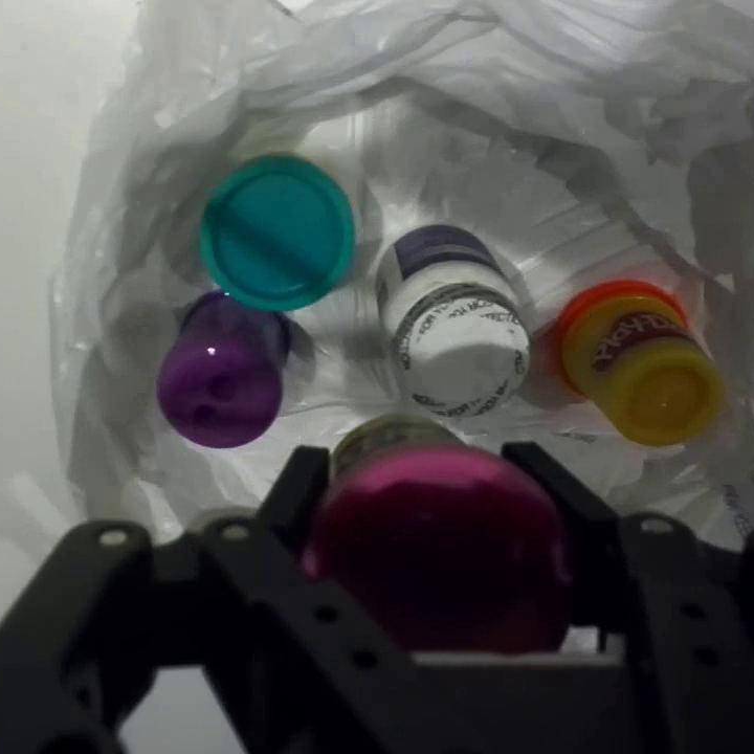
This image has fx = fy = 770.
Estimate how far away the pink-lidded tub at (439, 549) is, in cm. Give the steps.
Real size ~ 4.6 cm
Edges: (307, 545), (567, 551)
Size in the image = sqrt((567 - 307)**2 + (551 - 545)**2) = 260 px
Depth = focal length * real size / size in the image = 770 * 4.6 / 260 = 13.6 cm
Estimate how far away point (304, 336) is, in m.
0.319
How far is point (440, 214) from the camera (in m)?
0.294
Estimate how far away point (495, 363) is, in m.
0.231
